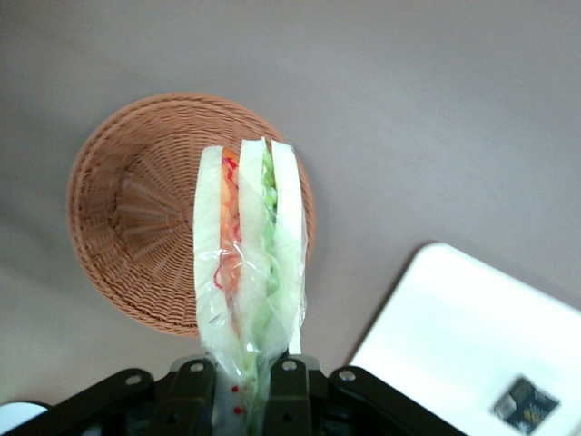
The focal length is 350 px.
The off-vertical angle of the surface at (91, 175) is 32 deg.
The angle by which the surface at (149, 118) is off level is 56 deg.
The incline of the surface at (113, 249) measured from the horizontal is 57 deg.
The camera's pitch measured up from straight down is 12 deg.
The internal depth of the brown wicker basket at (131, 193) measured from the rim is 45 mm.
